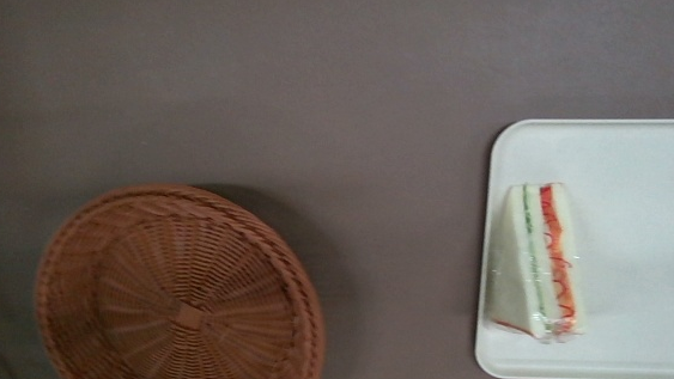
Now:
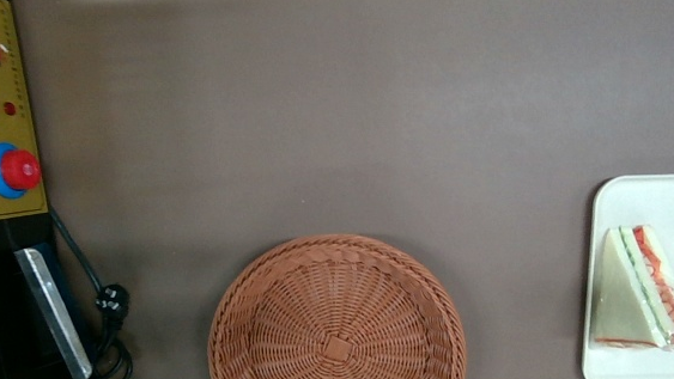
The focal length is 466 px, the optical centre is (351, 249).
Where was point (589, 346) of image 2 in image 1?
[484, 325]
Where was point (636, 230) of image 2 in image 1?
[544, 189]
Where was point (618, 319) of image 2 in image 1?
[506, 299]
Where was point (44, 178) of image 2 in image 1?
out of view
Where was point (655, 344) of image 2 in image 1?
[532, 334]
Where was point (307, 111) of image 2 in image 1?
[137, 30]
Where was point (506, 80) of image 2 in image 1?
out of view
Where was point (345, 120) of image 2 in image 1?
[184, 42]
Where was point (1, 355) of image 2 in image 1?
out of view
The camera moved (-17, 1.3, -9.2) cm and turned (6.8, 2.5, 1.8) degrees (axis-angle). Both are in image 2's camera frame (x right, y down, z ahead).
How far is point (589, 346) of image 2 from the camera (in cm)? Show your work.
In image 1: (484, 325)
Lens distortion: small
With the camera's turn undone = (484, 325) rotated by (-6.8, -2.5, -1.8) degrees = (469, 378)
Shift in x = 469 - 589 = -120 px
Pixels from centre = 469 - 351 = 118 px
Depth = (focal length * move right - pixels from centre * move ahead) / shift = (466 * (-17) - 118 * (-9.2)) / (-120) = (-7922 - (-1085.6)) / (-120) = -6836.4 / (-120) = 57.0 cm
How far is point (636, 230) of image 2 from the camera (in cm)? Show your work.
In image 1: (544, 189)
Lens distortion: small
With the camera's turn undone = (544, 189) rotated by (-6.8, -2.5, -1.8) degrees = (518, 240)
Shift in x = 518 - 636 = -118 px
Pixels from centre = 518 - 351 = 167 px
Depth = (focal length * move right - pixels from centre * move ahead) / shift = (466 * (-17) - 167 * (-9.2)) / (-118) = (-7922 - (-1536.4)) / (-118) = -6385.6 / (-118) = 54.1 cm
